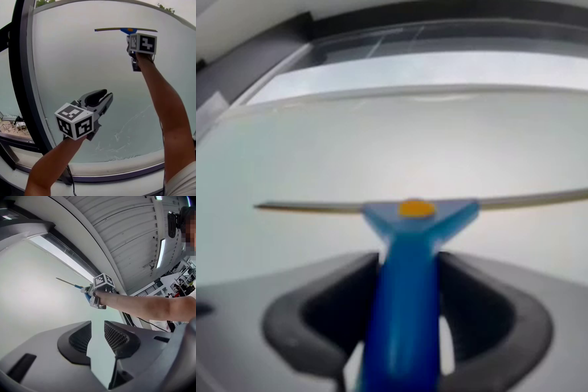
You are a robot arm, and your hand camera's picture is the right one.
Can you estimate how far the surface at (493, 231) is from the squeegee at (406, 275)? Give it in mm. Digits only.

92

At what distance from the camera does the surface at (382, 87) appear? Give it in mm. Digits only.

287

Check which of the squeegee at (406, 275) and the surface at (480, 307) is farther from the camera.

squeegee at (406, 275)

Depth reading at the surface at (493, 231)? Give it in mm. Digits only.

151

The surface at (471, 28) vs the surface at (557, 258): is the first one nearer the camera?

No.

